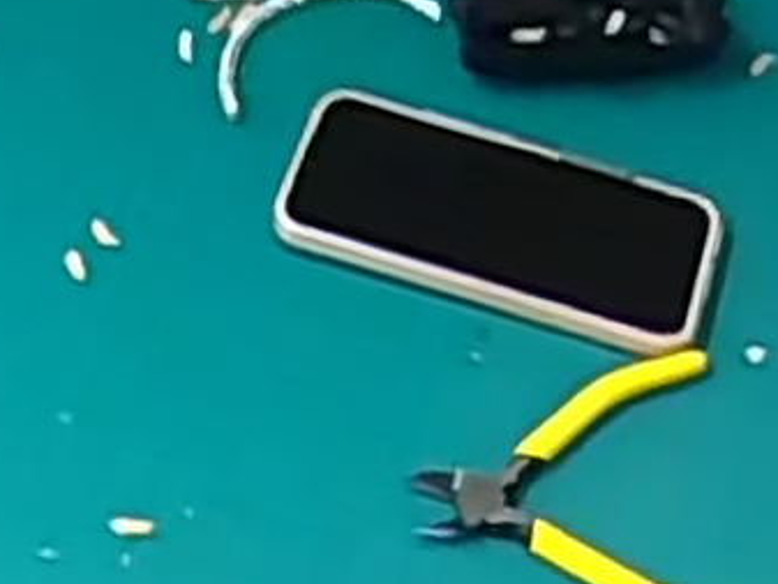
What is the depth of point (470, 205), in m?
0.671
